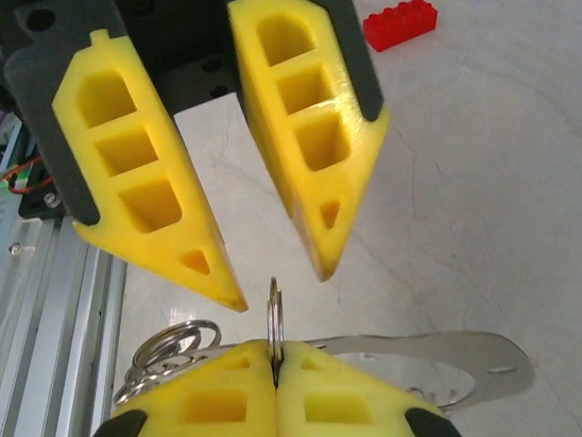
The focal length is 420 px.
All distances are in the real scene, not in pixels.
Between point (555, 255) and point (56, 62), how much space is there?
0.955ft

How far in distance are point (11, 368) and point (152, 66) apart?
0.270 metres

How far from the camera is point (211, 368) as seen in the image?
7.7 centimetres

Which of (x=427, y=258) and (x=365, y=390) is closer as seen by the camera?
(x=365, y=390)

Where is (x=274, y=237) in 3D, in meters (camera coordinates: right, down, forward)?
(-0.012, 0.014, 0.308)

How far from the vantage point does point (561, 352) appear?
241 millimetres

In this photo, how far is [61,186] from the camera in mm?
82

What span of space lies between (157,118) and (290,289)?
0.699 feet

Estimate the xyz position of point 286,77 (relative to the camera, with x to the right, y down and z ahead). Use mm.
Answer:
(-1, -30, 87)

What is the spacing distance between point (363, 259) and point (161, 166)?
0.221 m

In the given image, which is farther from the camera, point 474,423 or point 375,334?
point 375,334

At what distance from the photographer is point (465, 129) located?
0.337 meters

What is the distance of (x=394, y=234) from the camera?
0.971 feet

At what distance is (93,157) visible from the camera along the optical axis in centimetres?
8.3

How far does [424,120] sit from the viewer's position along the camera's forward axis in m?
0.349

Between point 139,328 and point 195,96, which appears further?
point 139,328

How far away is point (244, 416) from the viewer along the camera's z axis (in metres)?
0.064

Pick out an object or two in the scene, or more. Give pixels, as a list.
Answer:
- keyring (274, 308)
